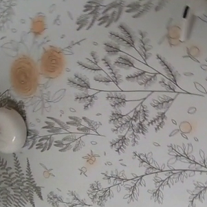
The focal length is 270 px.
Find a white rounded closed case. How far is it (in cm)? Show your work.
Location: (7, 130)
Opposite edges: (6, 107), (6, 153)
Apparent span = 153 - 107 = 46 px
Actual span: about 4.9 cm
Distance from the camera = focal length * actual span / apparent span = 270 * 4.9 / 46 = 28.8 cm
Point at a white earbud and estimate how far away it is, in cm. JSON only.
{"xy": [187, 18], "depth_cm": 17.6}
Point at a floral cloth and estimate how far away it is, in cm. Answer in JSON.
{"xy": [125, 100], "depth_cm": 22.3}
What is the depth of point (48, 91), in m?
0.262
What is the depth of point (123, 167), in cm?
23.6
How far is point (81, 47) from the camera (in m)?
0.234
